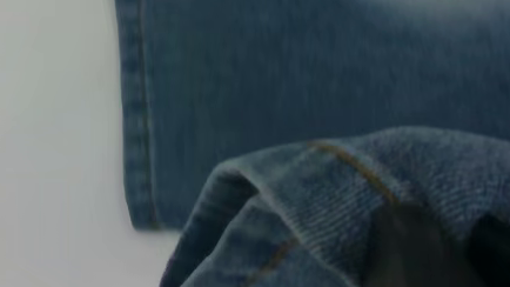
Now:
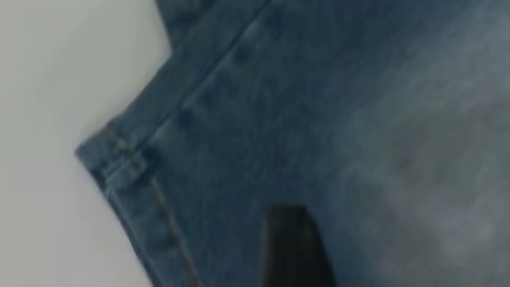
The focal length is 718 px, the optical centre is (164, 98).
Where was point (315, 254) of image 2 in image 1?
on the gripper
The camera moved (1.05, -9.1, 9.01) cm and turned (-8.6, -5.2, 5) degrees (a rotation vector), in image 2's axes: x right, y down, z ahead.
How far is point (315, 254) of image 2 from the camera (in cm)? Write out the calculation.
Match in image 1: it moves with the camera, so can't triangulate
Depth by eye ≈ 10.7 cm
